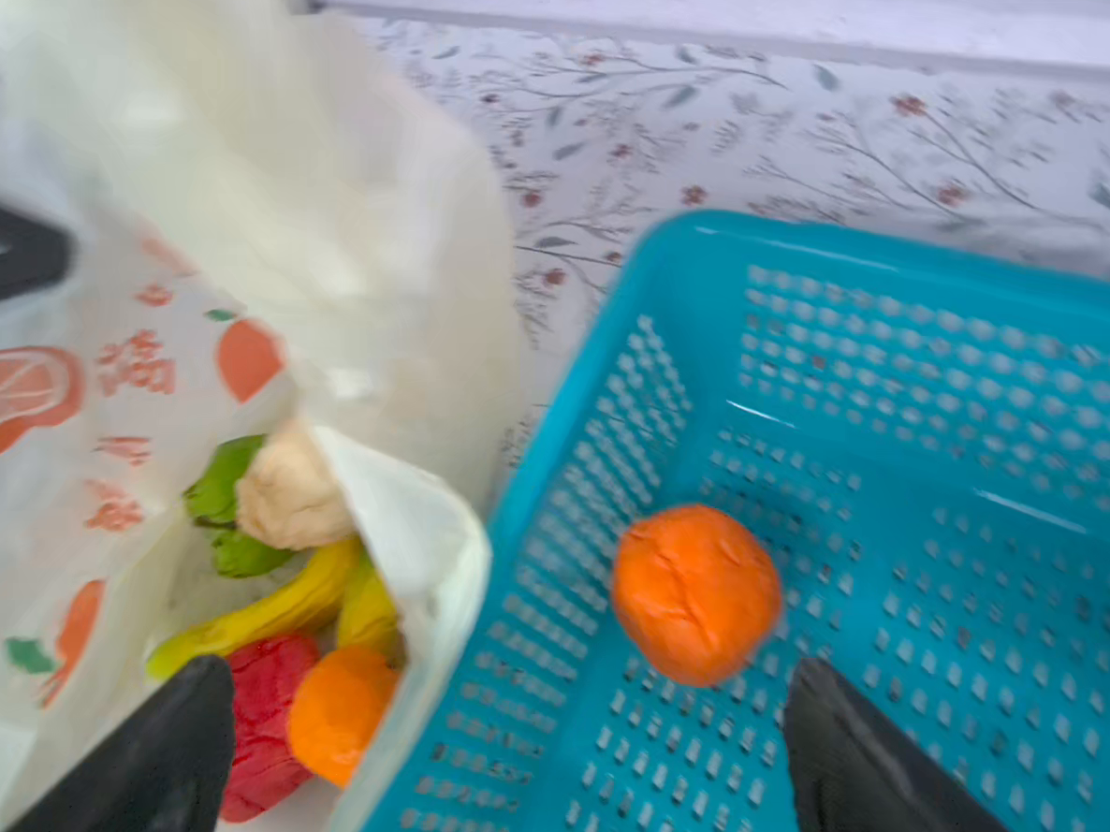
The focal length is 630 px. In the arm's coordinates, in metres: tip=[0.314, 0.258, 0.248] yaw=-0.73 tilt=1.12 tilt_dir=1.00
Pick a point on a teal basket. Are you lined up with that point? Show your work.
Teal basket: at (1074, 493)
Where the gripper would land if it went straight down: (668, 775)
Error right in the picture ≈ 0.183 m
Error up in the picture ≈ 0.088 m
Picture right, in the arm's axes = (cos(yaw), sin(yaw)) = (cos(-0.73), sin(-0.73)) = (0.745, -0.667)
Picture up, in the arm's axes = (-sin(yaw), cos(yaw)) = (0.667, 0.745)
Move = error right × picture right + error up × picture up = 0.183 × (0.745, -0.667) + 0.088 × (0.667, 0.745) = (0.195, -0.057) m
Goal = tip + move = (0.314, 0.258) + (0.195, -0.057) = (0.509, 0.201) m
Length of the move = √(0.195² + (-0.057)²) = 0.203 m
Lined up (within 0.02 m)? 0.203 ≥ 0.02, so no
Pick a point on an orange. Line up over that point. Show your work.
Orange: at (694, 582)
Where the gripper would land if it went straight down: (668, 775)
Error right in the picture ≈ 0.025 m
Error up in the picture ≈ 0.060 m
Picture right, in the arm's axes = (cos(yaw), sin(yaw)) = (cos(-0.73), sin(-0.73)) = (0.745, -0.667)
Picture up, in the arm's axes = (-sin(yaw), cos(yaw)) = (0.667, 0.745)
Move = error right × picture right + error up × picture up = 0.025 × (0.745, -0.667) + 0.060 × (0.667, 0.745) = (0.059, 0.028) m
Goal = tip + move = (0.314, 0.258) + (0.059, 0.028) = (0.373, 0.286) m
Length of the move = √(0.059² + 0.028²) = 0.065 m
Lined up to begin with (within 0.02 m)? 0.065 ≥ 0.02, so no
